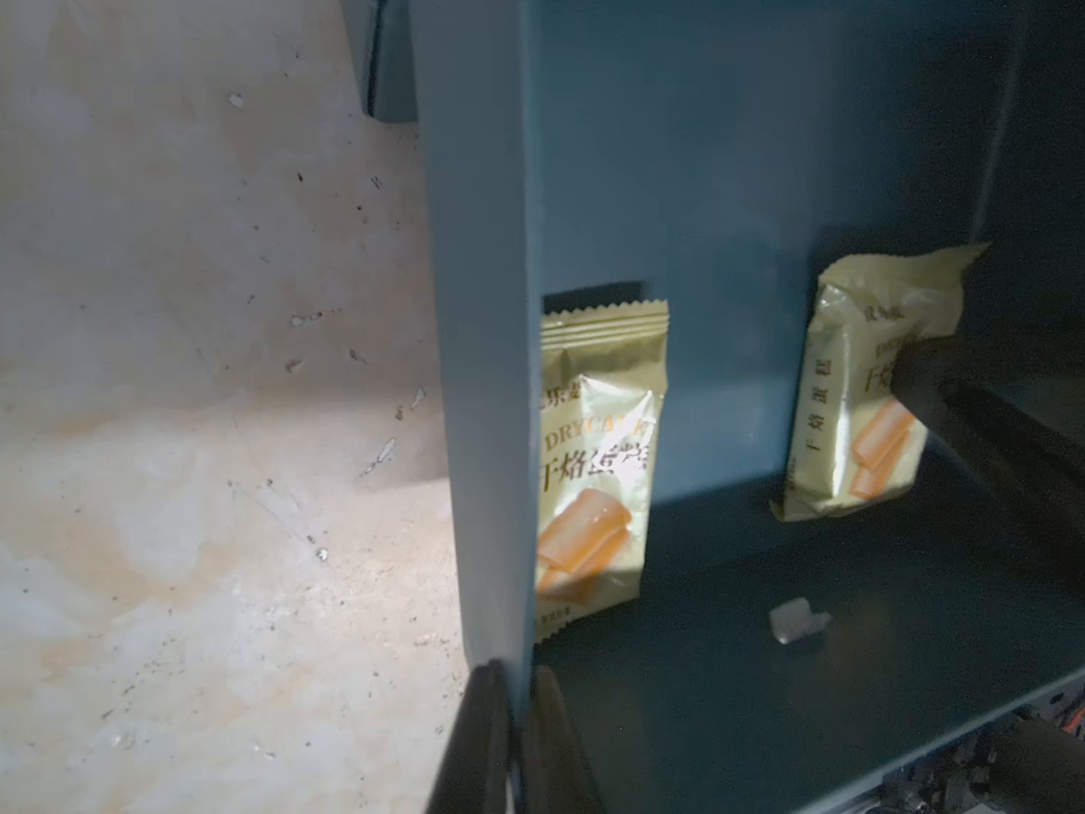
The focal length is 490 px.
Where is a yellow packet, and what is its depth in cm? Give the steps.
Pixel: (599, 345)
Opposite edges: (598, 610), (605, 306)
Size in pixels = √((605 − 598)² + (610 − 306)²) = 304 px
True size ≈ 6.9 cm
Distance = focal length × true size ÷ size in pixels = 490 × 6.9 ÷ 304 = 11.1 cm
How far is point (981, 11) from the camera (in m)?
0.127
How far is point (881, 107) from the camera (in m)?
0.125
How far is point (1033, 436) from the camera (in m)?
0.114
